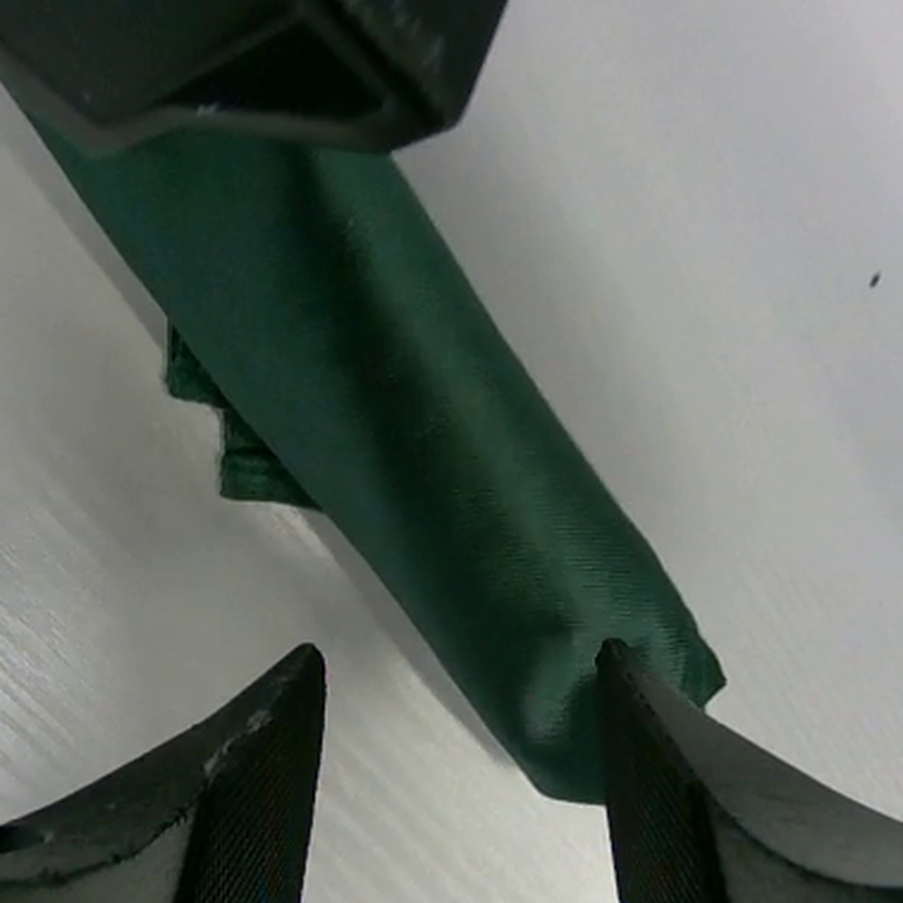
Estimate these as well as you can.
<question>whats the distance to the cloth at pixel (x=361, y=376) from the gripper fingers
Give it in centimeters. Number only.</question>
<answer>4.6</answer>
